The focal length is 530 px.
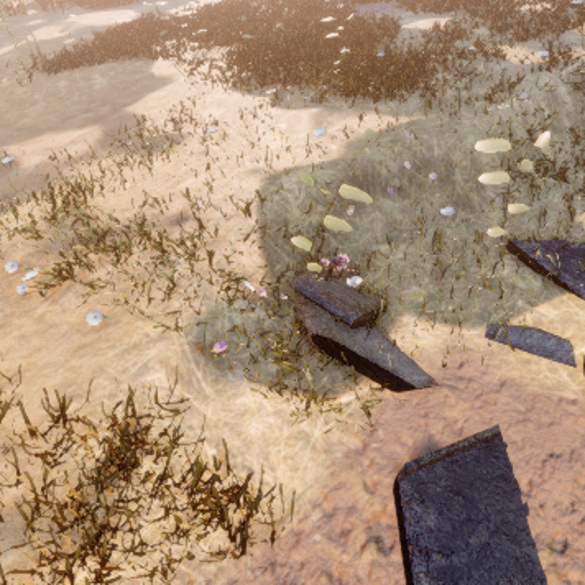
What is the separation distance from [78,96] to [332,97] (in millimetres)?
7069

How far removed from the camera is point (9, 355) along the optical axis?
7434mm

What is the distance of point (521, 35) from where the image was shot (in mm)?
11101

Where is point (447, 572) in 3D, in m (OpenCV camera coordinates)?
(1.30, 2.28, 4.59)

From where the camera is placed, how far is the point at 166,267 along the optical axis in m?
7.58

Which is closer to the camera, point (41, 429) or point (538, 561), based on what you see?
point (538, 561)

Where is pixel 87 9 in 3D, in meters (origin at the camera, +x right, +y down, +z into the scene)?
(-8.70, -12.16, 21.88)

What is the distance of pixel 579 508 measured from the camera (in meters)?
4.80

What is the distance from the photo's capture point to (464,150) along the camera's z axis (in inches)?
323

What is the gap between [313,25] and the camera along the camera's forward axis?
538 inches

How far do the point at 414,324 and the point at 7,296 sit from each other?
6.14 metres

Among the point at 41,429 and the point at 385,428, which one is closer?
the point at 385,428

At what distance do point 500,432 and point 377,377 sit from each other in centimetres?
140

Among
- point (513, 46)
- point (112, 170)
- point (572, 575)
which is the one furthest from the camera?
point (513, 46)

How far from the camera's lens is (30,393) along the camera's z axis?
669cm

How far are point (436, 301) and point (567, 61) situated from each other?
650cm

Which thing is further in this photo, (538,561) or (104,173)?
(104,173)

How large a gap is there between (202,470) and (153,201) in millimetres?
4632

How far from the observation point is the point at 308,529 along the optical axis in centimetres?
516

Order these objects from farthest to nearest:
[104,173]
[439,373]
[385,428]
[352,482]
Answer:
[104,173] → [439,373] → [385,428] → [352,482]

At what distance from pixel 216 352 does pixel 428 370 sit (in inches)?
101

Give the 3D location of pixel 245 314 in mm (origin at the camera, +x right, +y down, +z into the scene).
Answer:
(-583, 248, 6990)

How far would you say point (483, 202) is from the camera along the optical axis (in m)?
8.26
